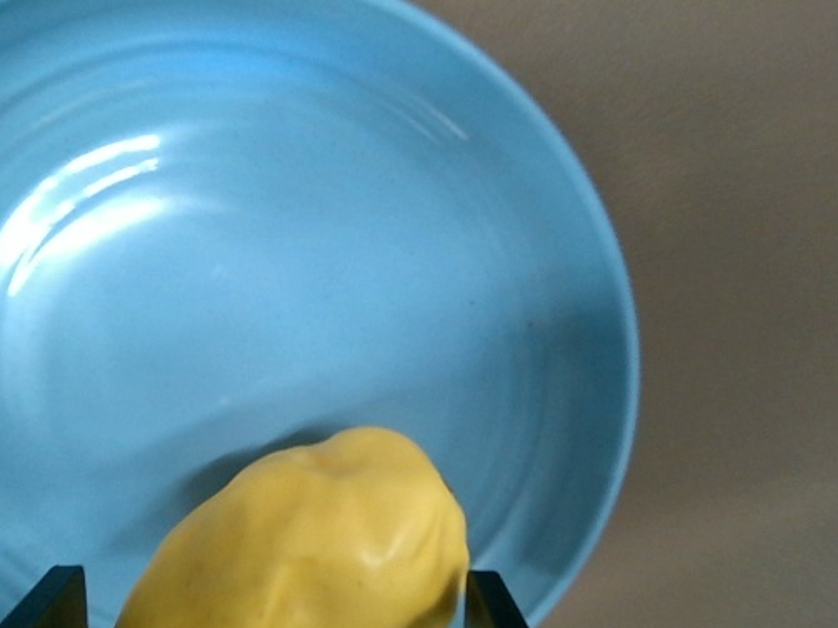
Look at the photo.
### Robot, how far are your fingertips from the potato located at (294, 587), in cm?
3.4

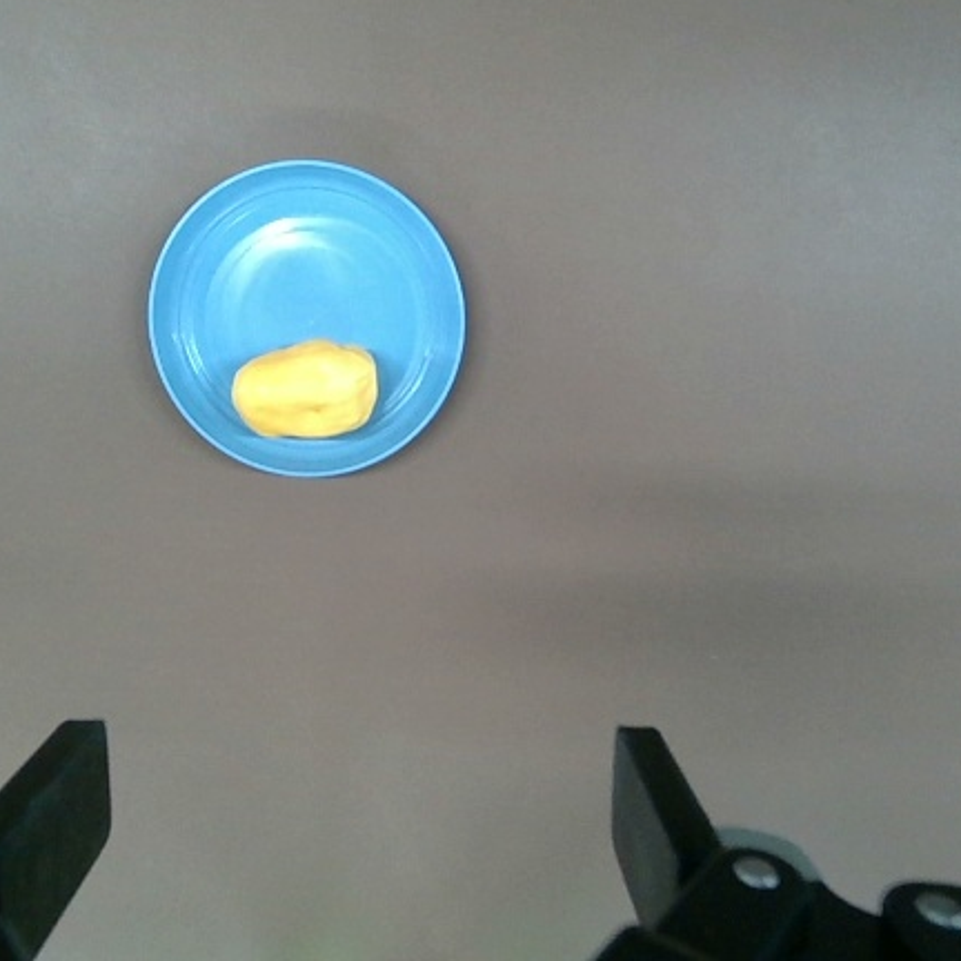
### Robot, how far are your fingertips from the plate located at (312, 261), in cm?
42.8

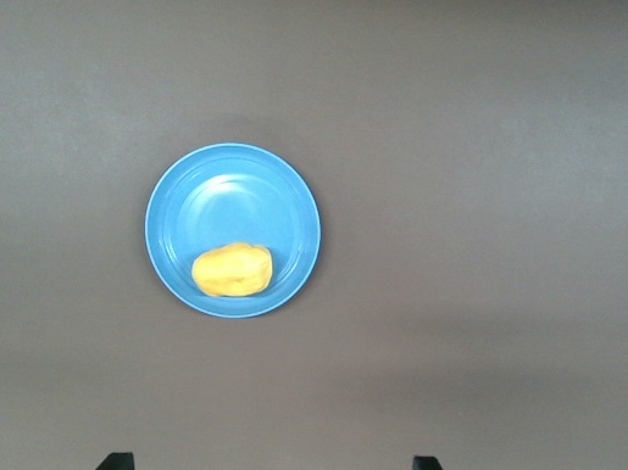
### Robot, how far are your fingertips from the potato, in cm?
37.0

